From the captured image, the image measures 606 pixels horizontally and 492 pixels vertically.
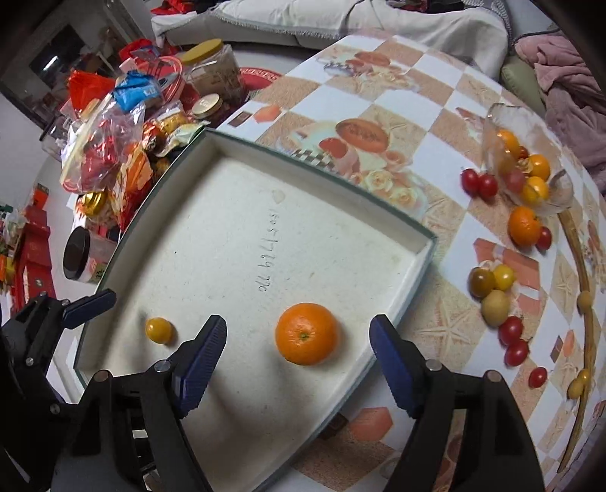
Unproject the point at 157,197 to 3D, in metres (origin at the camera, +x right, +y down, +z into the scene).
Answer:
(-0.120, -0.053, 0.170)

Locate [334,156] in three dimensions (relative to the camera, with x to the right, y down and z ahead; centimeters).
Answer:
(3.2, -8.9, 18.8)

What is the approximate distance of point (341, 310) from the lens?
15.4 cm

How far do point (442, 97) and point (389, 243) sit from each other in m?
0.22

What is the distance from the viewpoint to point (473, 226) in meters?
0.15

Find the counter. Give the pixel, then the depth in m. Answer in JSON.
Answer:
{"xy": [447, 125], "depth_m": 0.182}

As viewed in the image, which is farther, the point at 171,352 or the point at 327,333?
the point at 171,352

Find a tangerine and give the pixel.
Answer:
[524, 224]

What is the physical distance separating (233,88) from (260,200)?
1.579ft

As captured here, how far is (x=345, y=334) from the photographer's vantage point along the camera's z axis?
0.15m

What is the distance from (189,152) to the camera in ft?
0.57

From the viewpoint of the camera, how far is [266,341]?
0.511ft

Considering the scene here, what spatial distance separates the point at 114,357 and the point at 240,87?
63.1cm

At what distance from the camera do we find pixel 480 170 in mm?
165

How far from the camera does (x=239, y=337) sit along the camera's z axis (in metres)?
0.16

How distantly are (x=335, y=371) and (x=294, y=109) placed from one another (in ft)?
0.81

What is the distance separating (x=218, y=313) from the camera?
0.543 ft

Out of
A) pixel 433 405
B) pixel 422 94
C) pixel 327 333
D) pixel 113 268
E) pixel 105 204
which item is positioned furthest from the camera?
pixel 105 204

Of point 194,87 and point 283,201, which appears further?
point 194,87
